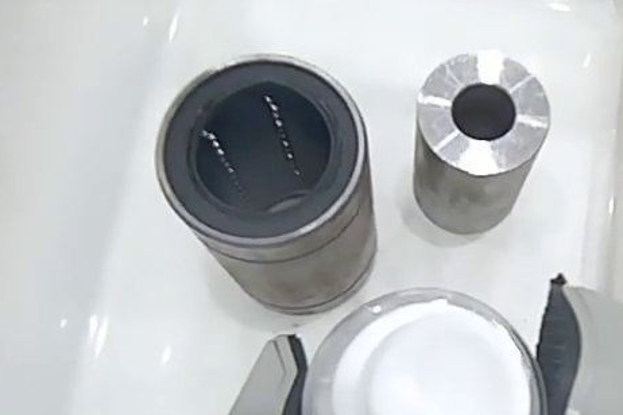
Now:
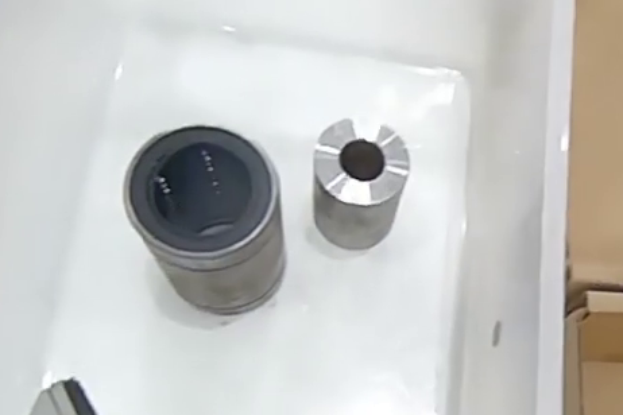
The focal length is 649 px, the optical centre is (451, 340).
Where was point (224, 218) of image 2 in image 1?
[295, 190]
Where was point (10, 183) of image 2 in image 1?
[30, 142]
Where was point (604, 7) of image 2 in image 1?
out of view
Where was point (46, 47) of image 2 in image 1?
out of view
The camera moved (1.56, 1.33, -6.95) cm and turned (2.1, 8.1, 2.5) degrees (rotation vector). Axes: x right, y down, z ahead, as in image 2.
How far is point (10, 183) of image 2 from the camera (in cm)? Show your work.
In image 1: (30, 142)
Lens distortion: too large to triangulate
Depth ≈ 23.5 cm
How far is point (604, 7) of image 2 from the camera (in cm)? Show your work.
In image 1: out of view, so can't triangulate
Depth ≈ 34.9 cm
